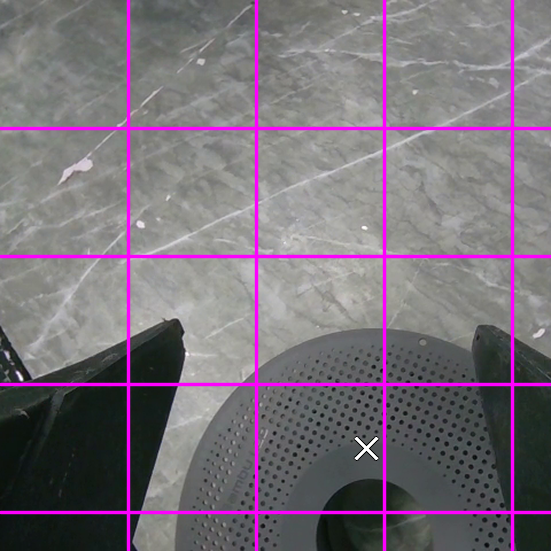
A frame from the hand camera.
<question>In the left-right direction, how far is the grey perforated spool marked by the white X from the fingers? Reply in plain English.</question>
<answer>Something like 0.7 inches right.</answer>
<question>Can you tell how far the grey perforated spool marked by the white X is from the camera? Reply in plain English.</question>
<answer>9.4 inches from the camera.</answer>
